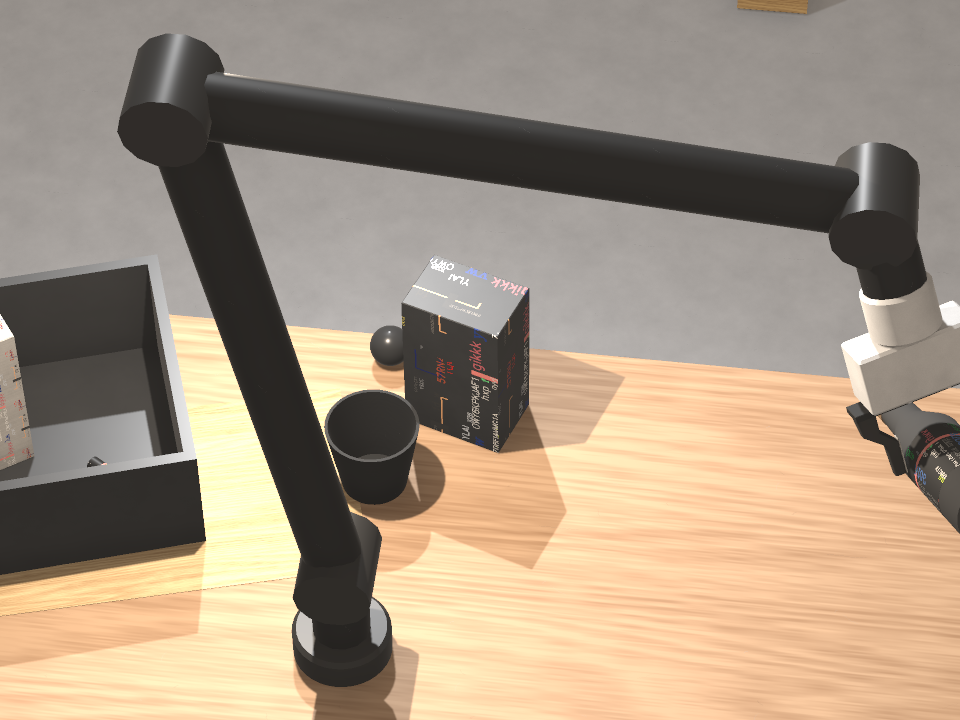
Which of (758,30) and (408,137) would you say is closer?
(408,137)

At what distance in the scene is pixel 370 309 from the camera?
4429mm

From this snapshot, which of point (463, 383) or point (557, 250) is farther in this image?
point (557, 250)

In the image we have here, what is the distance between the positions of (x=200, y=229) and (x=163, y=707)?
576 mm

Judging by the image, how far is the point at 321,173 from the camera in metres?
4.598

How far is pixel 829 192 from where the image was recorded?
2580 mm

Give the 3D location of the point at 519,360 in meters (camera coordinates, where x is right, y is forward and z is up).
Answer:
(0.037, 3.124, 0.000)

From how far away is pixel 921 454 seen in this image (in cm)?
267.9

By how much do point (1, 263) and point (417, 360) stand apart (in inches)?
59.09

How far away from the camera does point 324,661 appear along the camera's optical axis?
2.959 meters

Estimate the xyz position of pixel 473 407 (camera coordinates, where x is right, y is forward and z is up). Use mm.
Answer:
(-6, 3128, -45)

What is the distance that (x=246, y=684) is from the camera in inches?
117.55

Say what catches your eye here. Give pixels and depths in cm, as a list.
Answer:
- cup (372, 443): 314.9 cm
- bottle (930, 455): 266.7 cm

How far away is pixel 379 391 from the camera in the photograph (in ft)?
10.202

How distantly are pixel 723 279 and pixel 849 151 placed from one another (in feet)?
6.041

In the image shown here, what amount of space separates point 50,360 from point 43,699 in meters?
0.401

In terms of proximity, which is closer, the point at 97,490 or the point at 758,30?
the point at 97,490

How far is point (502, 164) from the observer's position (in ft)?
8.313
